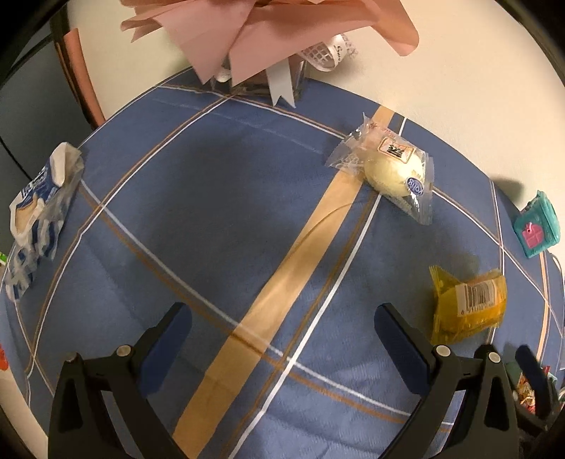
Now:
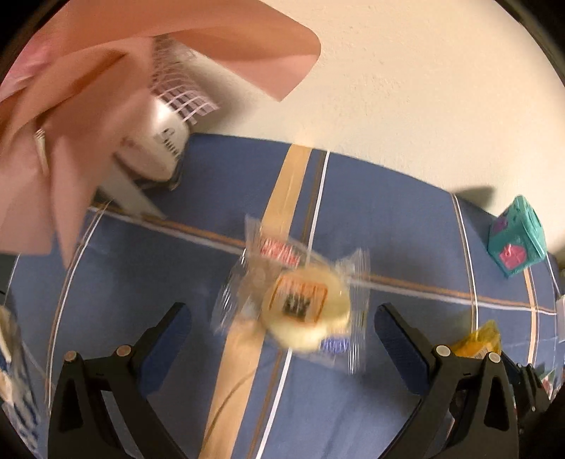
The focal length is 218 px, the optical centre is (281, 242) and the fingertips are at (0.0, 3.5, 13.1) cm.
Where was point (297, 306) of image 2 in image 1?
[396, 150]
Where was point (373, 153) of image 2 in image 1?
[436, 128]
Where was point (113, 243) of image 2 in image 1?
[240, 114]
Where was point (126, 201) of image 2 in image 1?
[275, 87]
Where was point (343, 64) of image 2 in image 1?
[424, 61]
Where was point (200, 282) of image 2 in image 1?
[315, 146]
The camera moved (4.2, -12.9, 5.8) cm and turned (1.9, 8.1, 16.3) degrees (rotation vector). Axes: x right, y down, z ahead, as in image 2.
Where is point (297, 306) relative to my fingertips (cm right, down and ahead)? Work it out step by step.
Same point in image 1: (396, 150)
Lens distortion: too large to triangulate
Depth by eye ≈ 11.1 cm
Right of the camera ≈ 0.9 cm
Down from the camera ≈ 3.4 cm
Offset = (right, down, depth) - fingertips = (0.9, 3.4, 11.1) - (0.0, 3.5, 13.1) = (0.9, -0.1, -2.0) cm
Is that point where the fingertips would close? yes
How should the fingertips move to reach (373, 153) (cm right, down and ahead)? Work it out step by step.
Same point in image 1: (436, 128)
Lens distortion: too large to triangulate
Depth by eye ≈ 23.0 cm
Right of the camera ≈ 11.0 cm
Down from the camera ≈ -10.7 cm
Offset = (right, down, depth) - fingertips = (11.0, -10.7, 23.0) - (0.0, 3.5, 13.1) = (11.0, -14.2, 9.9) cm
Is that point where the fingertips would close? no
